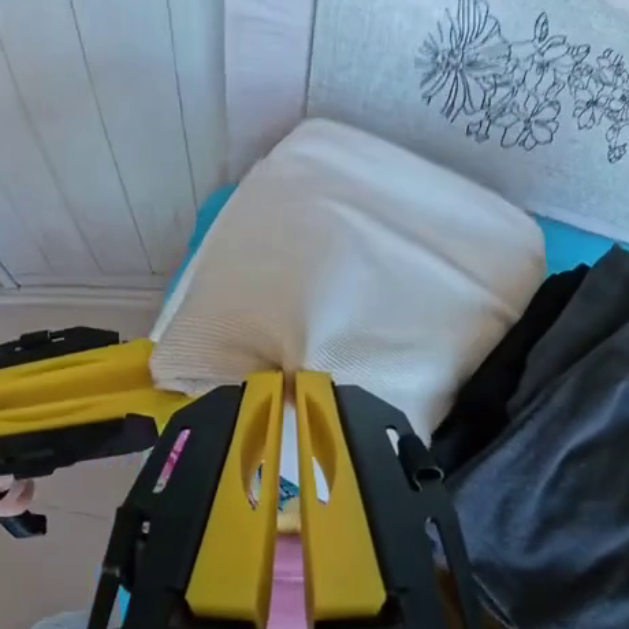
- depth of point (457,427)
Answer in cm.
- 23 centimeters
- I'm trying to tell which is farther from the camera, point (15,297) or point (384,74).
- point (15,297)
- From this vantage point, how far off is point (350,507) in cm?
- 7 centimeters
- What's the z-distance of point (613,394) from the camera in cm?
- 16 centimeters
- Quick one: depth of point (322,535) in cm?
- 6 centimeters
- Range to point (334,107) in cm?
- 46 centimeters
